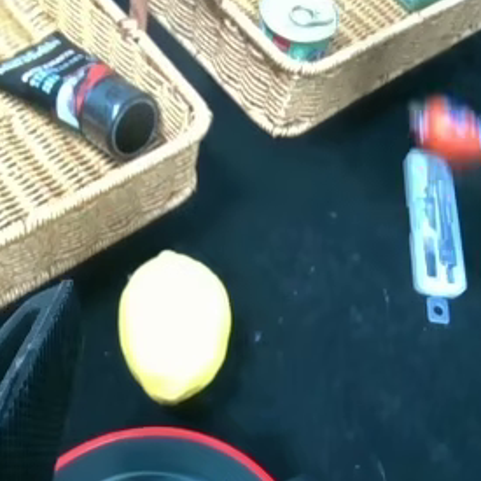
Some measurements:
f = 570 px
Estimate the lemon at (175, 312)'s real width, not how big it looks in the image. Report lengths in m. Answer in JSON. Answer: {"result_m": 0.061}
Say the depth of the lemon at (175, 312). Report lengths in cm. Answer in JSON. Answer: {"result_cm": 30.7}
